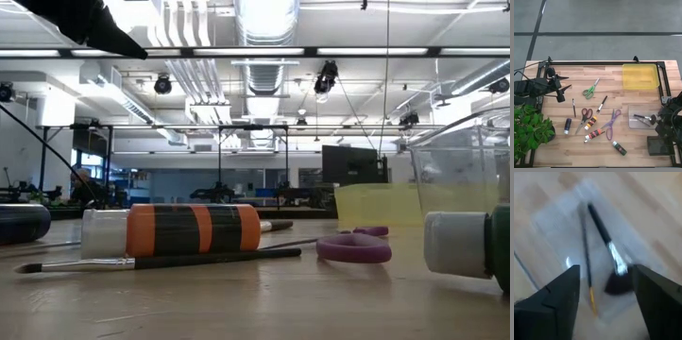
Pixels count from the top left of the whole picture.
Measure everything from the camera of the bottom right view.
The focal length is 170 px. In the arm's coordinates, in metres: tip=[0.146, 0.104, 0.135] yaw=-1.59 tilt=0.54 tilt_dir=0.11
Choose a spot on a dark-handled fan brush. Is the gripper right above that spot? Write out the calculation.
Dark-handled fan brush: pixel (619, 262)
Where the gripper would land: (609, 274)
Error right in the picture: about 0.015 m
Error up in the picture: about 0.017 m
Picture right, in the arm's axes = (cos(yaw), sin(yaw)) = (cos(-1.59), sin(-1.59)) = (-0.019, -1.000)
Picture up, in the arm's axes = (-sin(yaw), cos(yaw)) = (1.000, -0.019)
Move = error right * picture right + error up * picture up = 0.015 * (-0.019, -1.000) + 0.017 * (1.000, -0.019) = (0.017, -0.015) m
New position = tip + move = (0.146, 0.104) + (0.017, -0.015) = (0.163, 0.089) m
Distance to move = sqrt(0.017^2 + (-0.015)^2) = 0.023 m
Lined up (within 0.02 m)? 0.023 >= 0.02, so no
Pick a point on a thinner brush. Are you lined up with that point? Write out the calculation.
Thinner brush: pixel (587, 260)
Where the gripper would land: (609, 274)
Error right in the picture: about -0.032 m
Error up in the picture: about 0.021 m
Picture right, in the arm's axes = (cos(yaw), sin(yaw)) = (cos(-1.59), sin(-1.59)) = (-0.019, -1.000)
Picture up, in the arm's axes = (-sin(yaw), cos(yaw)) = (1.000, -0.019)
Move = error right * picture right + error up * picture up = -0.032 * (-0.019, -1.000) + 0.021 * (1.000, -0.019) = (0.022, 0.032) m
New position = tip + move = (0.146, 0.104) + (0.022, 0.032) = (0.168, 0.136) m
Distance to move = sqrt(0.022^2 + 0.032^2) = 0.039 m
Lined up (within 0.02 m)? 0.039 >= 0.02, so no
